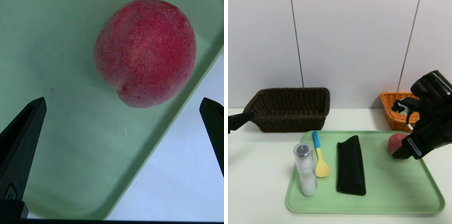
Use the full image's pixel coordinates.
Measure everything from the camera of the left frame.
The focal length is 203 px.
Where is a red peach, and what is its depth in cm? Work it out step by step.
Pixel: (145, 53)
Endpoints: (109, 85), (187, 18)
Apparent span = √((187 − 109)² + (85 − 18)²) = 103 px
Real span ≈ 6.2 cm
Distance = focal length × real span / apparent span = 203 × 6.2 / 103 = 12.2 cm
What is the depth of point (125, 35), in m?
0.115
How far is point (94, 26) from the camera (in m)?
0.170
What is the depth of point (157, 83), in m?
0.119
